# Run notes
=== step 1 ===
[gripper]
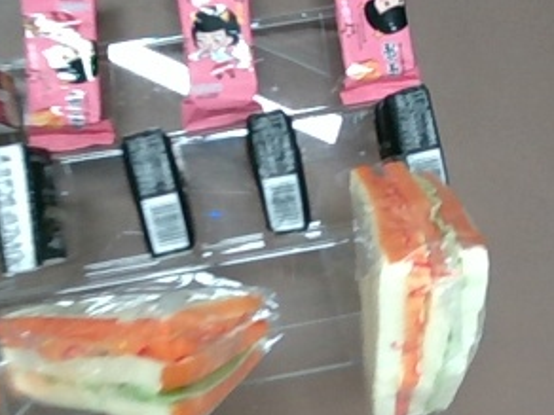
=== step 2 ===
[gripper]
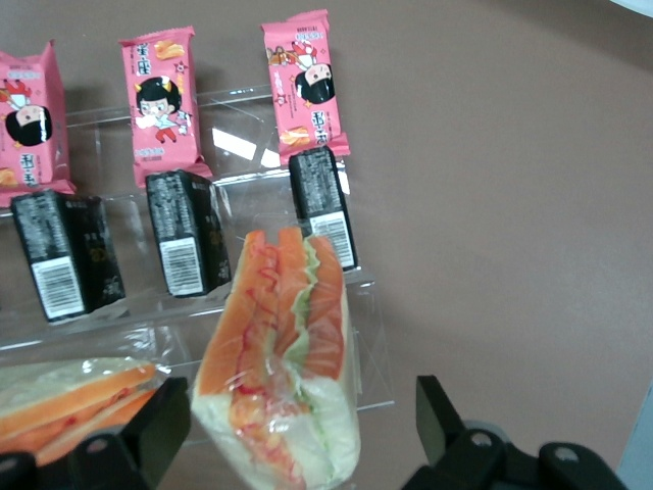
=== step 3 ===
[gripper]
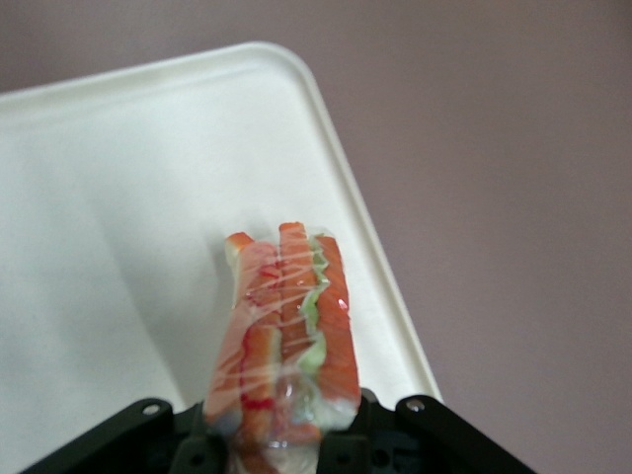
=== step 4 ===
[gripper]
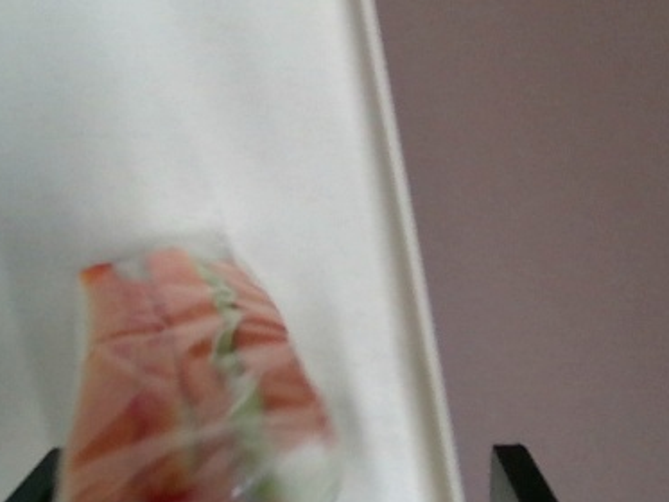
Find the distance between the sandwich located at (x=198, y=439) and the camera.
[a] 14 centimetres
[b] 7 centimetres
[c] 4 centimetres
[a] 14 centimetres
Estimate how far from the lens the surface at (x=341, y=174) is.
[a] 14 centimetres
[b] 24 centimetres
[b] 24 centimetres
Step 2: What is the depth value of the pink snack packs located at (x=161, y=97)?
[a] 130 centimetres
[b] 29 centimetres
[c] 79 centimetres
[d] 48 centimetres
[b] 29 centimetres
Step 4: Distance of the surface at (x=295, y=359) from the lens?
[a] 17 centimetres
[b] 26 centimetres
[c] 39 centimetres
[a] 17 centimetres
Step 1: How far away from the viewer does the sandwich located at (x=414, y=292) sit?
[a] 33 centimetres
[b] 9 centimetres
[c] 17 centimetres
[a] 33 centimetres
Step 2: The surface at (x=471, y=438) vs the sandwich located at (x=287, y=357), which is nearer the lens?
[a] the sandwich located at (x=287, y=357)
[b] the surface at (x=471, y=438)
[b] the surface at (x=471, y=438)
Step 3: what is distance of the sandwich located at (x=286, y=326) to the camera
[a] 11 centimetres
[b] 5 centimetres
[a] 11 centimetres
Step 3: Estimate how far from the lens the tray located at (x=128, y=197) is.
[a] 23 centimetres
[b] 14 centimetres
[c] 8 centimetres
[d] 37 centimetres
[a] 23 centimetres
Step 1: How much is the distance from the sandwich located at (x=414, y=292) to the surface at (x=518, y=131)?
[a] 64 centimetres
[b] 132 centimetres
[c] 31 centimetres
[c] 31 centimetres
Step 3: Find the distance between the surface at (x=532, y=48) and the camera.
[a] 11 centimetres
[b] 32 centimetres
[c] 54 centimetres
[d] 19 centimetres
[b] 32 centimetres
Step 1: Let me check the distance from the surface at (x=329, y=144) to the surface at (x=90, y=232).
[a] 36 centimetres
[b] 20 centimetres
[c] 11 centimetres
[b] 20 centimetres
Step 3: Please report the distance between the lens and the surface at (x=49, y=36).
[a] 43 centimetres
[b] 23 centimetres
[b] 23 centimetres
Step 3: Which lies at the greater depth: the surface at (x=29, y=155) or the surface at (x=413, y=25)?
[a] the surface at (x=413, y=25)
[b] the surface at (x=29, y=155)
[a] the surface at (x=413, y=25)
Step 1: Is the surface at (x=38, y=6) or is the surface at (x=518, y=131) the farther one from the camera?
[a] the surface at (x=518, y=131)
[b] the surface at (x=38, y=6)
[a] the surface at (x=518, y=131)
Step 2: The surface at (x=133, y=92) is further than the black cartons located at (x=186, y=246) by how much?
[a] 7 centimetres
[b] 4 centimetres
[a] 7 centimetres
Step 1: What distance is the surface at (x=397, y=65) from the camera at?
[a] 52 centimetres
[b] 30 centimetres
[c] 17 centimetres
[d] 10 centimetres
[a] 52 centimetres
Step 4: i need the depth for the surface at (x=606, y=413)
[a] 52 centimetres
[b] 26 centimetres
[b] 26 centimetres
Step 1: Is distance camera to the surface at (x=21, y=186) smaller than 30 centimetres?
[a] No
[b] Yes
[a] No
